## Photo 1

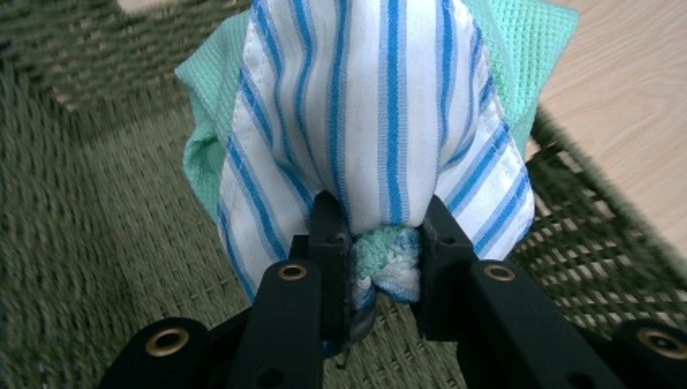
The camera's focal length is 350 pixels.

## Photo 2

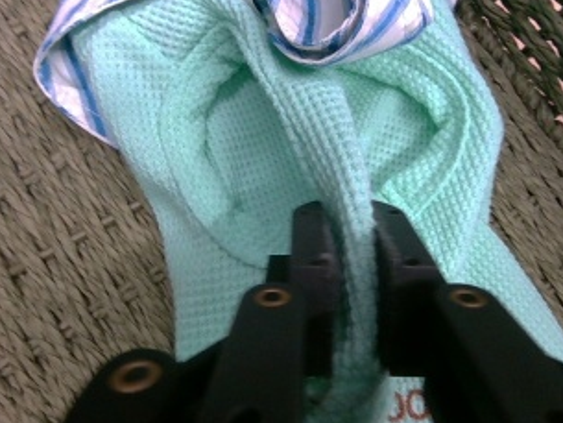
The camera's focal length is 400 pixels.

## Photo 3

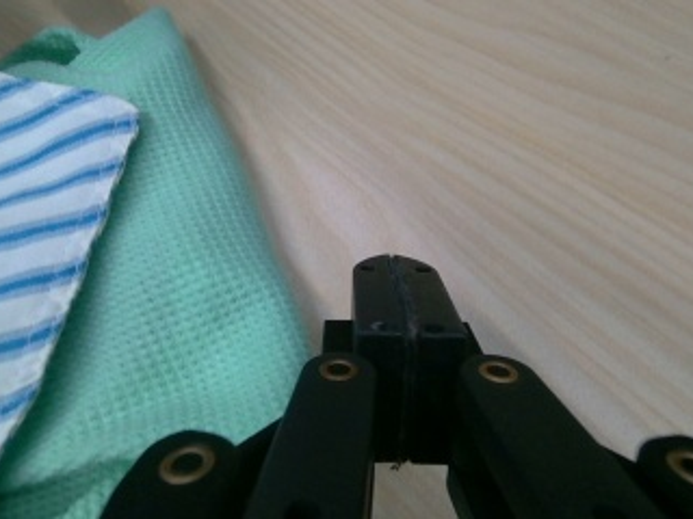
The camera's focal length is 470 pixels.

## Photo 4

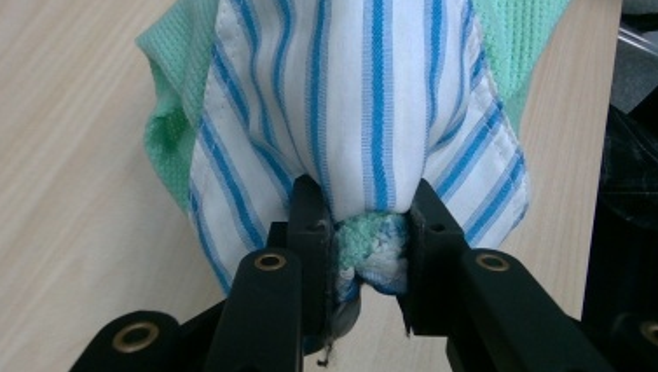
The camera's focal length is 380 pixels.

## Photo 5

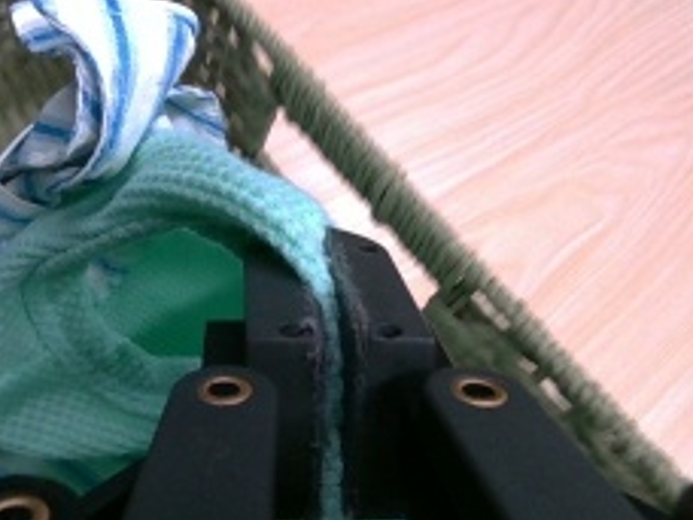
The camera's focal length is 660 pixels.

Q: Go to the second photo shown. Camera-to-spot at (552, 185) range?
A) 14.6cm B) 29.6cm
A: A
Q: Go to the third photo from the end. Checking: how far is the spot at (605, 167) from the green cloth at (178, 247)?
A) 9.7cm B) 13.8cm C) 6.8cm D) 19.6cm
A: B
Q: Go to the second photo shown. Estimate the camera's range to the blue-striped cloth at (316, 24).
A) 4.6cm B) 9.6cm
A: B
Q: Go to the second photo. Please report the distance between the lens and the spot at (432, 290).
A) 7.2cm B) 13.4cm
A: A
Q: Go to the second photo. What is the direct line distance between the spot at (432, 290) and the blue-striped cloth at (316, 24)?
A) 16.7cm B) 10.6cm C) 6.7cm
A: C
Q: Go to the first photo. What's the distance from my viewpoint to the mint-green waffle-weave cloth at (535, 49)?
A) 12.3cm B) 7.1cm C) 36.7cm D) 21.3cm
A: A
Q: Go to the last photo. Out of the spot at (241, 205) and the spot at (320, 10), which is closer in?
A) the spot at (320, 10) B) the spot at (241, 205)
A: B
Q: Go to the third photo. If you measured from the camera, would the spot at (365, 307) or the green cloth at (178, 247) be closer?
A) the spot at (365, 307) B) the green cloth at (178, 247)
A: A
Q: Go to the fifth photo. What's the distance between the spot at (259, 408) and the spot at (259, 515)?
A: 1.5cm
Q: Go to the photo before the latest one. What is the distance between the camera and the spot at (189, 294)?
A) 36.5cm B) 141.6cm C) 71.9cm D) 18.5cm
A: D
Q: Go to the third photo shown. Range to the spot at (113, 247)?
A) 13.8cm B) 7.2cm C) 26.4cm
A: A
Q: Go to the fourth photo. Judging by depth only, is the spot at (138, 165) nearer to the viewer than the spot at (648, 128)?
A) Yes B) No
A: A
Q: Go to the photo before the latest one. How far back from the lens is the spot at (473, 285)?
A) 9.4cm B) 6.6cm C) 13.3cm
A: B
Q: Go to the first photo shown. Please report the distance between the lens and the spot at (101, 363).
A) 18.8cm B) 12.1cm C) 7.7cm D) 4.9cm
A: A
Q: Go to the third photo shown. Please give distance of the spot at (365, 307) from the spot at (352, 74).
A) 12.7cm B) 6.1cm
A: A
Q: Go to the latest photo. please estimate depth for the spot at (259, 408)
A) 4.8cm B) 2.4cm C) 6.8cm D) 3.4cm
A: C
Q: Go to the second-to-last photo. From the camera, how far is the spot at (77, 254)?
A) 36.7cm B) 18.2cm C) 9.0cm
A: B
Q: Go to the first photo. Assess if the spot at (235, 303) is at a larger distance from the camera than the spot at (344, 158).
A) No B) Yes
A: B
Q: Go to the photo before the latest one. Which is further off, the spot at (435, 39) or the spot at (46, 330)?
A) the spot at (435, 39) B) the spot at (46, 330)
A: B
